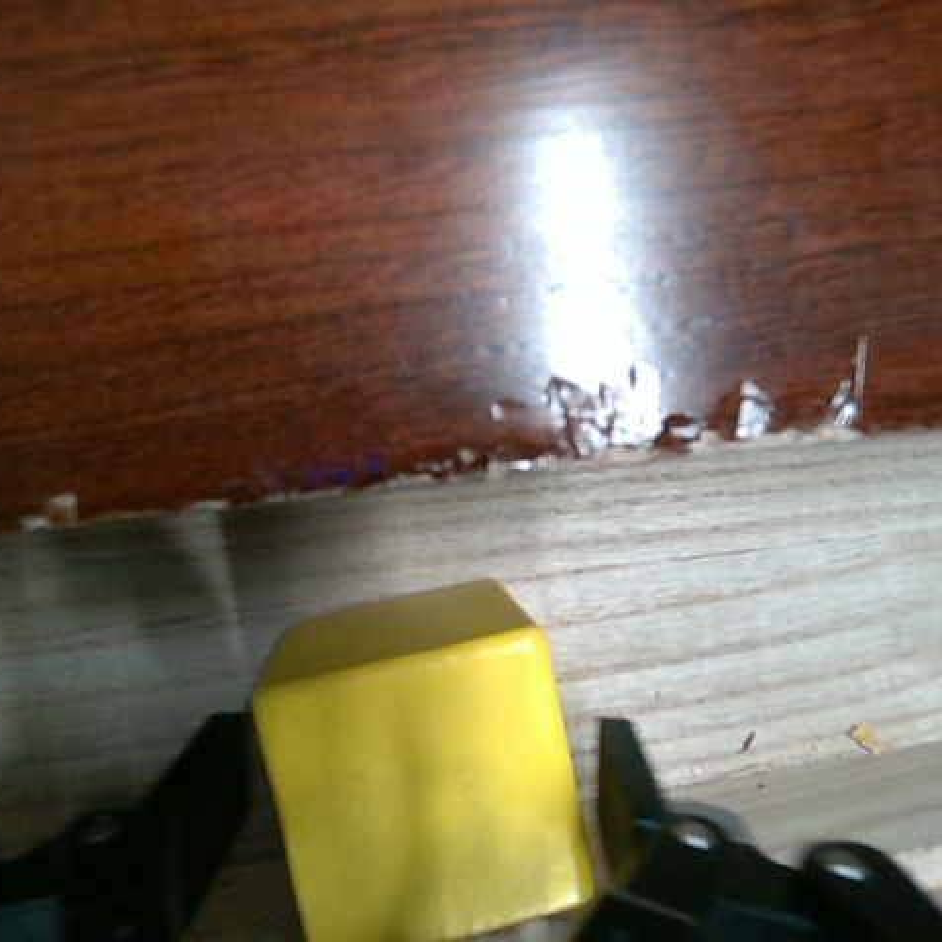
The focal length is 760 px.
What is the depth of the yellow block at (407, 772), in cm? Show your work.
Actual size ~ 4.9 cm
Endpoints: (276, 802), (566, 738)
Size in the image = sqrt((566 - 276)**2 + (802 - 738)**2) = 297 px
Distance = focal length * actual size / size in the image = 760 * 4.9 / 297 = 12.5 cm
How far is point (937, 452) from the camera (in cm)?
18.6
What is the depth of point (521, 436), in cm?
8.6
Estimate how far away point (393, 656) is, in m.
0.13
